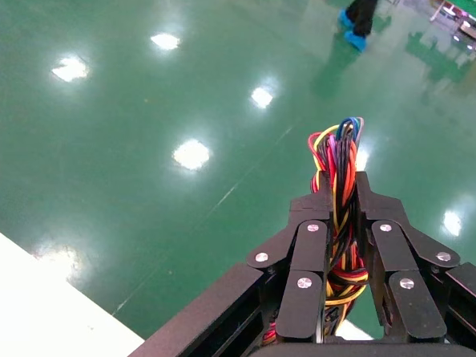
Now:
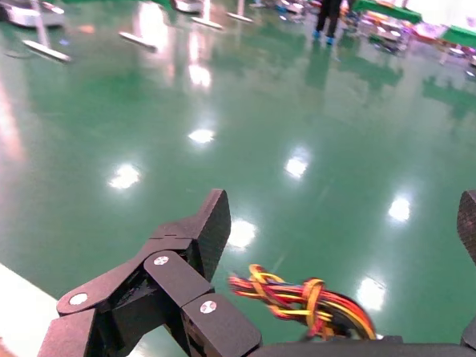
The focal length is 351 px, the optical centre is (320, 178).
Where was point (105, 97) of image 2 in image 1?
out of view
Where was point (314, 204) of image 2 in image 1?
[275, 139]
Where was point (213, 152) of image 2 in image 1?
[176, 62]
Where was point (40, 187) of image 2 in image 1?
out of view
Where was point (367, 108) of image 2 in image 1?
[347, 51]
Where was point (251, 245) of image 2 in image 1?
[202, 169]
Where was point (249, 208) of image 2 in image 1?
[207, 131]
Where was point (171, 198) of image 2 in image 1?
[122, 103]
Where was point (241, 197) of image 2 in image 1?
[200, 117]
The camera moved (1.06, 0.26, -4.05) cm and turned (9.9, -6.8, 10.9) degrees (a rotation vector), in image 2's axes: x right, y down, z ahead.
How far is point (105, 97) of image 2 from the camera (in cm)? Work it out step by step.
In image 1: out of view, so can't triangulate
Depth ≈ 228.8 cm
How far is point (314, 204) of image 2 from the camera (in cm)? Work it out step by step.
In image 1: (275, 139)
Lens distortion: small
Corrected for the turn = (275, 139) rotated by (-9.9, 6.8, -10.9) degrees = (316, 205)
Parallax in x = 316 - 314 = 2 px, too small to triangulate
Depth ≈ 185.3 cm
